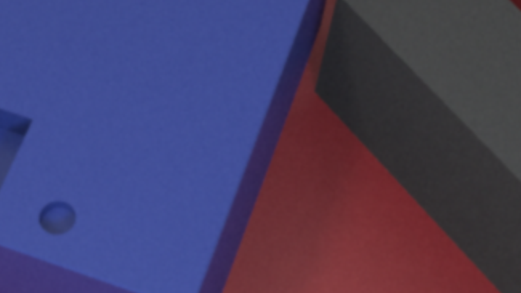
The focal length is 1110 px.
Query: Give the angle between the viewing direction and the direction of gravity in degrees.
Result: 27
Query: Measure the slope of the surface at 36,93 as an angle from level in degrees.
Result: 0
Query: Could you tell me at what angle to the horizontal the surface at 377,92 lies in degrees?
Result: 90
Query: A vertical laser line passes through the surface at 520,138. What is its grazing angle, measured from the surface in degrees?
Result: 90
